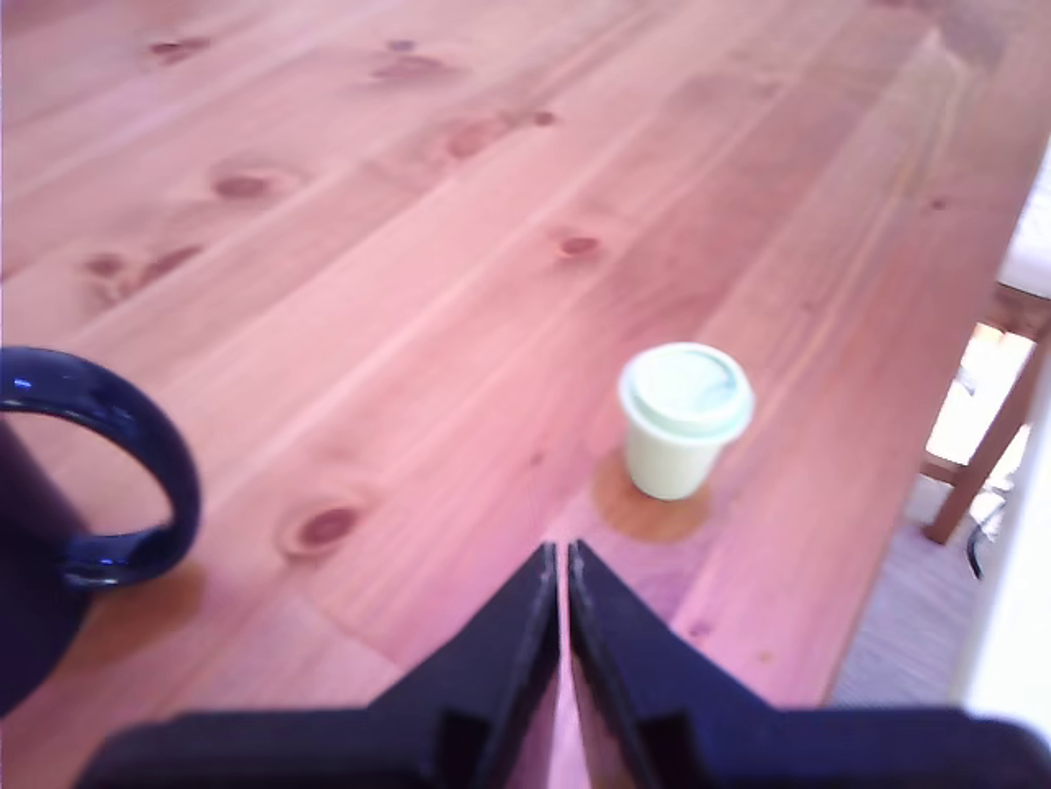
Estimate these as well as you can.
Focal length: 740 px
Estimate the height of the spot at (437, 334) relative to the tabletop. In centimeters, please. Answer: 0.0 centimetres.
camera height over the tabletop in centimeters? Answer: 19.5 centimetres.
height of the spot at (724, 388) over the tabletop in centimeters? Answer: 4.1 centimetres.
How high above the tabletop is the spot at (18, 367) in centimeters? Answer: 8.1 centimetres.
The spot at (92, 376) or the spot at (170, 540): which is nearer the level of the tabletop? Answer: The spot at (170, 540).
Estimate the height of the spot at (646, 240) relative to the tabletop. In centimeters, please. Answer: 0.0 centimetres.
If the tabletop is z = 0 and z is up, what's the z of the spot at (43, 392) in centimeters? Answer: 7.7 centimetres.
